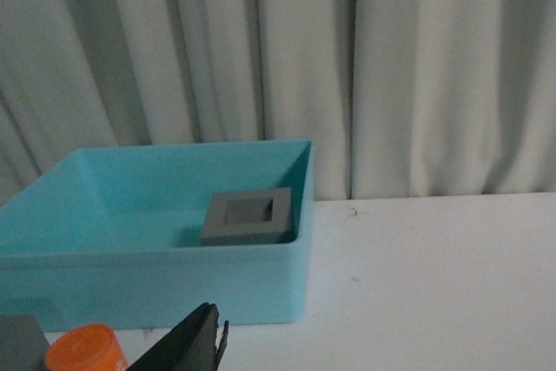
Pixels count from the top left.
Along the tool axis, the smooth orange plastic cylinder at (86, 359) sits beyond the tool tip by 0.145 m.
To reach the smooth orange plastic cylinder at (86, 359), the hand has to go left.
